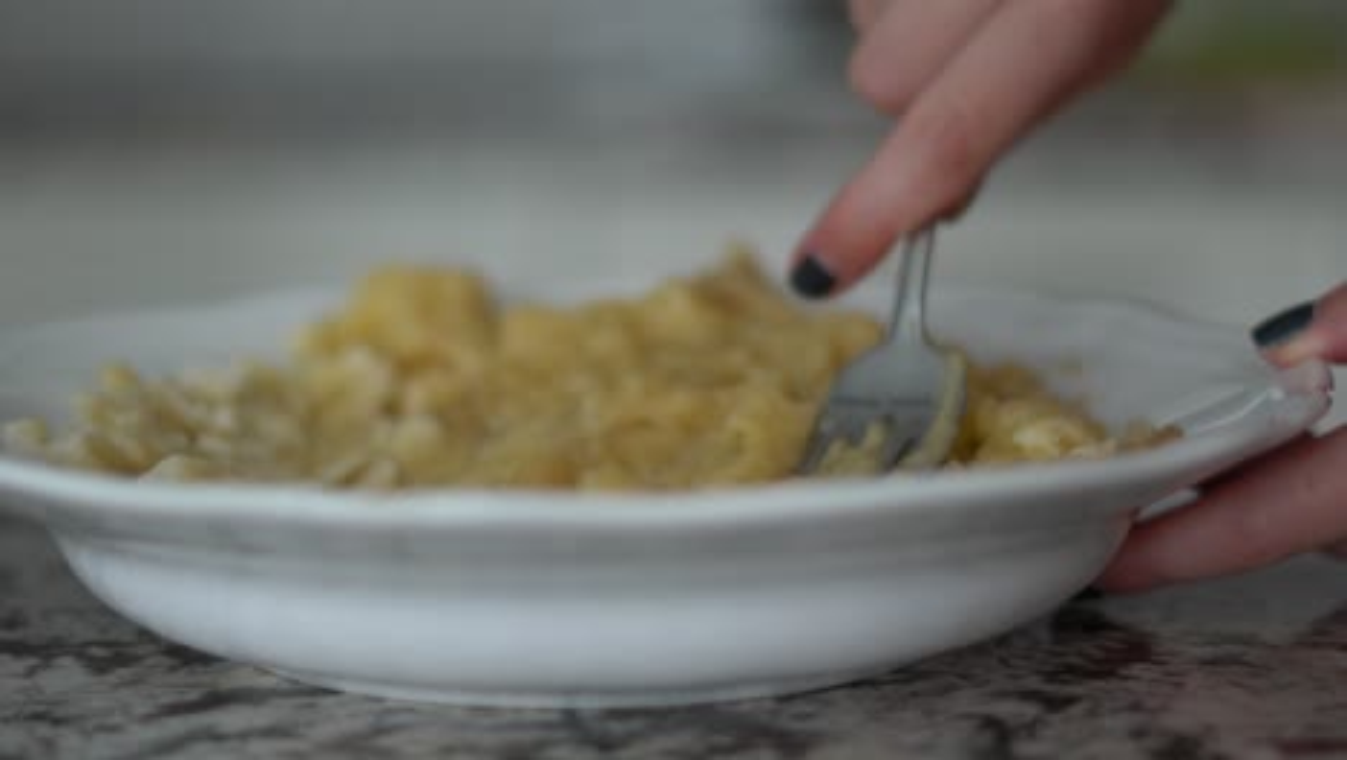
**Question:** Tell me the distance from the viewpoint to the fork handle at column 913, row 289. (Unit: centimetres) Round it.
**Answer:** around 57 centimetres

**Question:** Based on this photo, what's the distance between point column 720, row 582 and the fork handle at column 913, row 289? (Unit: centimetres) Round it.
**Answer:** around 13 centimetres

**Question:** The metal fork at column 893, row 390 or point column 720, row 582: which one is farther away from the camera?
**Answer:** the metal fork at column 893, row 390

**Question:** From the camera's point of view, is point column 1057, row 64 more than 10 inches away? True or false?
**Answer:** true

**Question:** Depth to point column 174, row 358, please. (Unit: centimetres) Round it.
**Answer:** around 64 centimetres

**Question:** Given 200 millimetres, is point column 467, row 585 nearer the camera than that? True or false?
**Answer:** false

